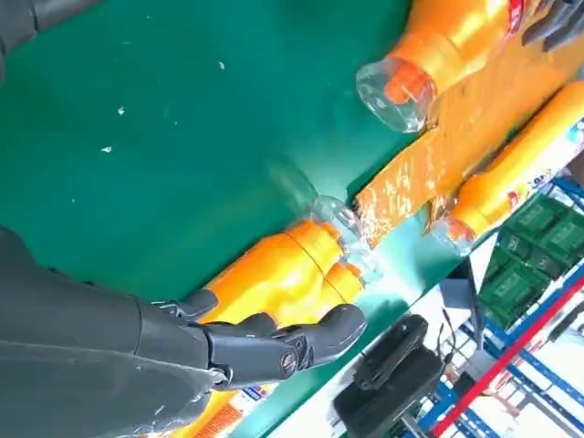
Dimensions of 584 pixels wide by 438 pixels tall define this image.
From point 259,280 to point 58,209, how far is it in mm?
160

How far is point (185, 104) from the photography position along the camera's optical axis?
0.240 m

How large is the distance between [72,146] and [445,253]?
0.676 meters

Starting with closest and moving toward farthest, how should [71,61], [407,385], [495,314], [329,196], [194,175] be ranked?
1. [71,61]
2. [194,175]
3. [329,196]
4. [407,385]
5. [495,314]

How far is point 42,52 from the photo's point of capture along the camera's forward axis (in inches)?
6.95

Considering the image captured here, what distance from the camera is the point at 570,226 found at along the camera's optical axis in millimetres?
2773

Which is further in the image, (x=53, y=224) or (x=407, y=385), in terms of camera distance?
(x=407, y=385)

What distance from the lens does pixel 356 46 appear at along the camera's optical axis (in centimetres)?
30.5

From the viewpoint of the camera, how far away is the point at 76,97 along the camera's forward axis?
0.197 meters

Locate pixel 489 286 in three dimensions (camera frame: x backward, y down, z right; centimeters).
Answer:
(-271.3, 45.4, 131.0)

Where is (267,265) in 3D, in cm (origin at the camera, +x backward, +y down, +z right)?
(-33.0, 3.8, -2.1)

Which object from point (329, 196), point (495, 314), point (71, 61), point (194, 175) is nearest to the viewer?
point (71, 61)

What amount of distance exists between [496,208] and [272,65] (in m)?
0.406

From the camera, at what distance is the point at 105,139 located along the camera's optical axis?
8.63 inches

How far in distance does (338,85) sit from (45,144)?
21.5 cm

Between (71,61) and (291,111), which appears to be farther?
(291,111)

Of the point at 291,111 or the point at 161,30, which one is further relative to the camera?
the point at 291,111

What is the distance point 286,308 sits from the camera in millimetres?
348

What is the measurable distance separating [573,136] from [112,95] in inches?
22.77

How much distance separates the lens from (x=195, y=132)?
25.6 centimetres

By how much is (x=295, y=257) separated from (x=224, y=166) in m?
0.100

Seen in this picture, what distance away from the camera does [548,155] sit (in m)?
0.538

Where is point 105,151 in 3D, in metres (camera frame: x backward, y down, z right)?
(-0.223, -0.039, -0.109)
